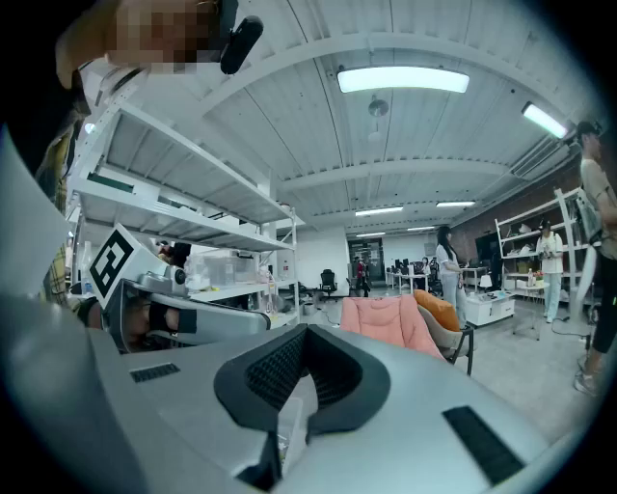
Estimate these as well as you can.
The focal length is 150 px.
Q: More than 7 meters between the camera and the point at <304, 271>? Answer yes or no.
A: no
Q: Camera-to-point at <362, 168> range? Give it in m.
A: 2.26
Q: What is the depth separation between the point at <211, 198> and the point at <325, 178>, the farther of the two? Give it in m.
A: 1.25
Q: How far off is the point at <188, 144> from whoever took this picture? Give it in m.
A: 0.57
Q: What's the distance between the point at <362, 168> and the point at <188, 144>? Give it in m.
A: 2.49
